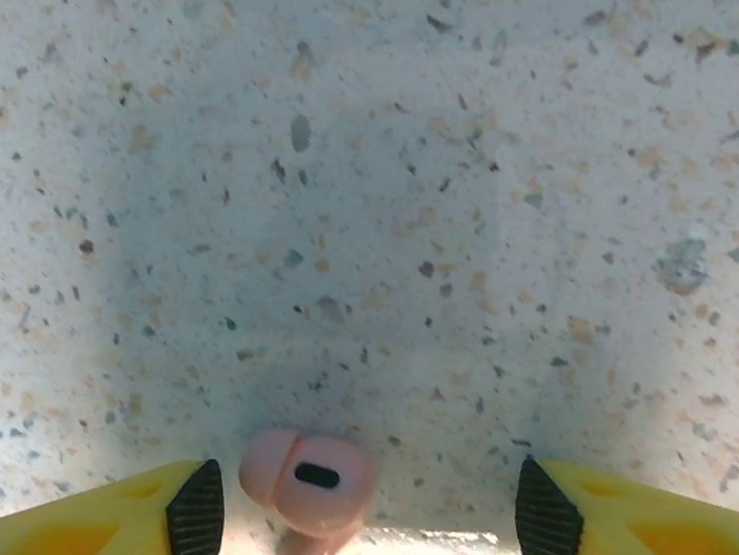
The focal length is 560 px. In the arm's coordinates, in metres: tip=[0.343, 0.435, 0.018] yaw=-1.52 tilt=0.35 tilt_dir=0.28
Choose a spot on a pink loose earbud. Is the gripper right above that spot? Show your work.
Pink loose earbud: pixel (309, 481)
Where the gripper would land: (369, 489)
Error right in the image ≈ -0.009 m
Error up in the image ≈ 0.005 m
Image right, in the arm's axes = (cos(yaw), sin(yaw)) = (cos(-1.52), sin(-1.52)) = (0.051, -0.999)
Image up, in the arm's axes = (-sin(yaw), cos(yaw)) = (0.999, 0.051)
Move = error right · image right + error up · image up = -0.009 · (0.051, -0.999) + 0.005 · (0.999, 0.051) = (0.005, 0.009) m
New position = tip + move = (0.343, 0.435) + (0.005, 0.009) = (0.348, 0.444) m
Length of the move = √(0.005² + 0.009²) = 0.010 m
Lined up (within 0.02 m)? 0.010 < 0.02, so yes
